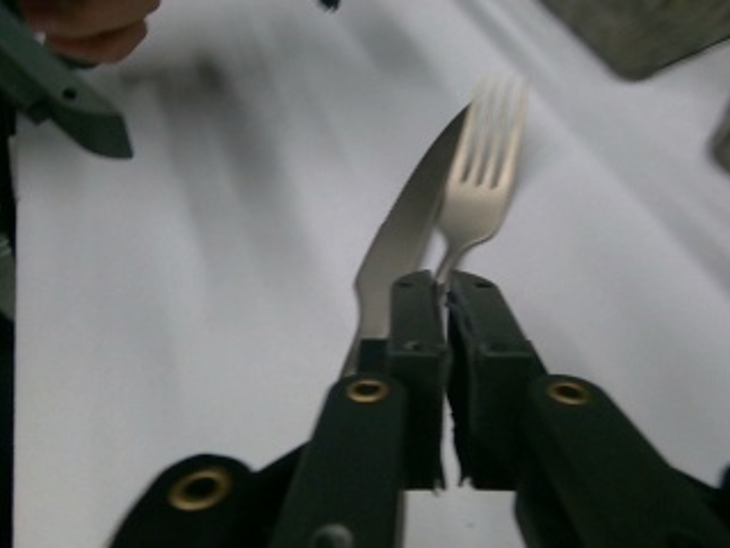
Estimate the camera's range to the fork near (x=482, y=160). (Unit: meters)
Answer: Around 0.189 m.
Distance of the point at (x=345, y=154) from the lens (meters)?
Answer: Around 0.210 m.
From the camera, how far is the point at (x=678, y=309) (meters)?
Answer: Around 0.146 m.
depth of the point at (x=674, y=396)
(Unit: meters)
Answer: Around 0.134 m.
I need to know if the point at (x=33, y=234) is closer than 0.18 m to the camera.
Answer: No.
